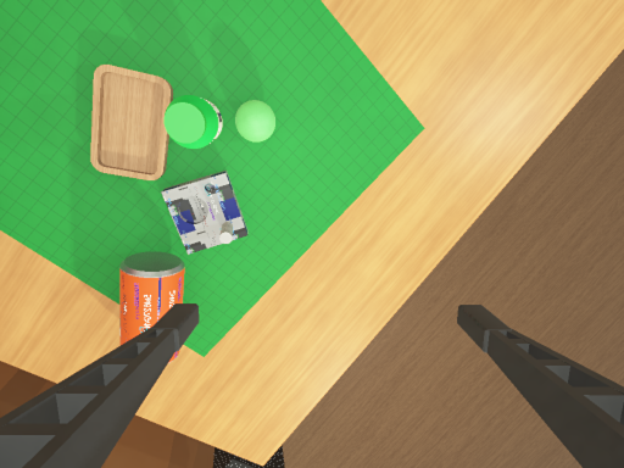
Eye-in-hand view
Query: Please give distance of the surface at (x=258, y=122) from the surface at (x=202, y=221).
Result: 0.128 m
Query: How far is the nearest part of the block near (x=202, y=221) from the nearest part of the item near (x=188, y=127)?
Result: 0.035 m
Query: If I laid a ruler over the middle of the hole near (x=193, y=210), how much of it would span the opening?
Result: 0.032 m
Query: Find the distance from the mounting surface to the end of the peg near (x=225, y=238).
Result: 0.039 m
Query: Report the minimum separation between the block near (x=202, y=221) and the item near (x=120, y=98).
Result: 0.013 m
